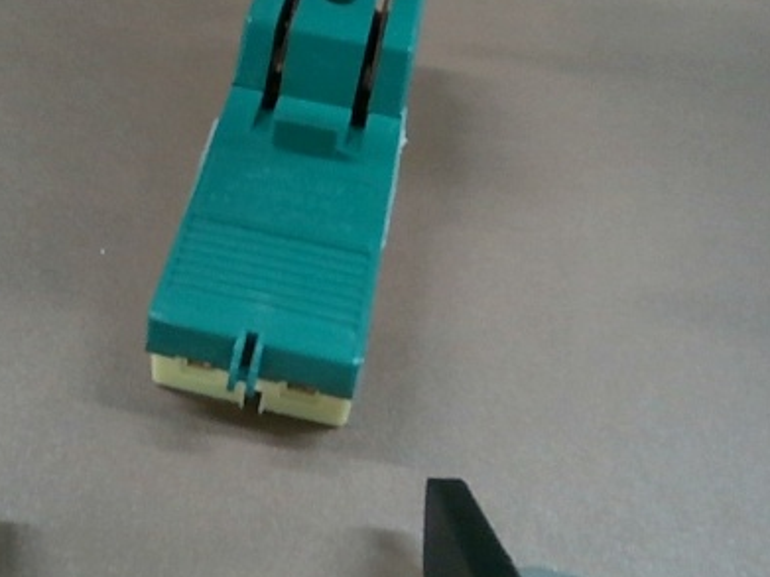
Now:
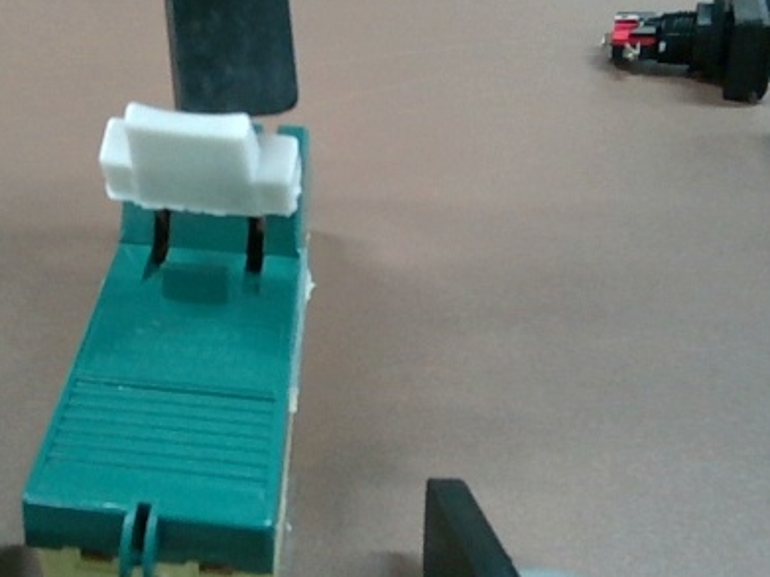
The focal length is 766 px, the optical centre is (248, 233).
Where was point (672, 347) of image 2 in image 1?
[734, 240]
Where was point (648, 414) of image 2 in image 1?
[698, 299]
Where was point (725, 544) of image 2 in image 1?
[740, 421]
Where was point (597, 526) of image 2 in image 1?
[630, 392]
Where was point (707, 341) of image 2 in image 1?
out of view
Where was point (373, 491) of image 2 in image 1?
[437, 336]
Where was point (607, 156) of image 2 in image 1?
[713, 33]
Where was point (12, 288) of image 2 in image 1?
[118, 108]
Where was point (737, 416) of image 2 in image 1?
out of view
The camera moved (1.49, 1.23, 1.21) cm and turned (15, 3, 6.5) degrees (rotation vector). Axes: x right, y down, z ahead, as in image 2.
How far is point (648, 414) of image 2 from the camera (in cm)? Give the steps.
Match in image 1: (698, 299)
Lens distortion: small
Corrected for the turn = (698, 299) rotated by (-15, -3, -6.5) degrees = (682, 453)
Parallax in y = 453 - 414 = 39 px
Pixels from centre = 453 - 233 = 220 px
Depth = (focal length × move down - pixels from centre × move ahead) / parallax = (766 × 1.23 - 220 × 1.21) / 39 = (942.18 - 266.2) / 39 = 675.98 / 39 = 17.3 cm
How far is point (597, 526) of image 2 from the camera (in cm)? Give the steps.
Match in image 1: (630, 392)
Lens distortion: small
Corrected for the turn = (630, 392) rotated by (-15, -3, -6.5) degrees = (639, 564)
Parallax in x = 639 - 597 = 42 px
Pixels from centre = 639 - 248 = 391 px
Depth = (focal length × move right - pixels from centre × move ahead) / parallax = (766 × 1.49 - 391 × 1.21) / 42 = (1141.34 - 473.11) / 42 = 668.23 / 42 = 15.9 cm
